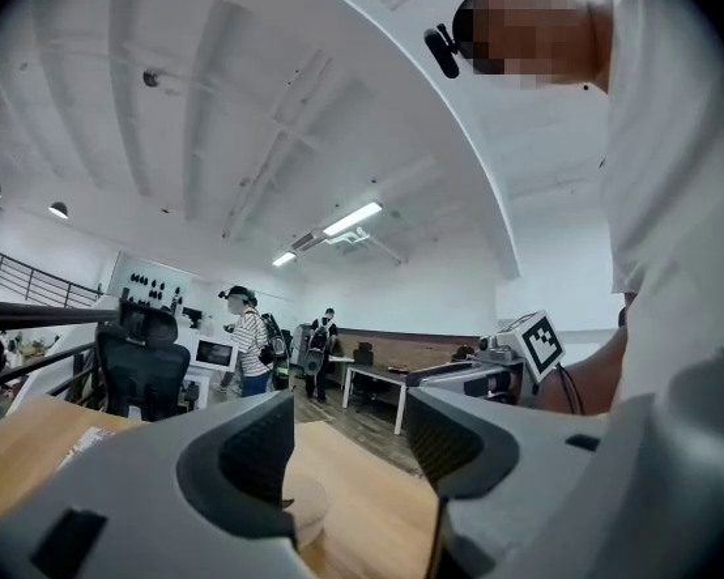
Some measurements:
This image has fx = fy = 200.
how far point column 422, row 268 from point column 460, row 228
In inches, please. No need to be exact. about 38 inches
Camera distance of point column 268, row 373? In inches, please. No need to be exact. about 64 inches
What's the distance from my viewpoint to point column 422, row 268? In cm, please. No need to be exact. about 354 centimetres
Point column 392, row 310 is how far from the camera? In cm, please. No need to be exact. about 377 centimetres
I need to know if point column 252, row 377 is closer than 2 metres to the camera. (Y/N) Y
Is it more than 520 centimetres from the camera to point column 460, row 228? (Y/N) N
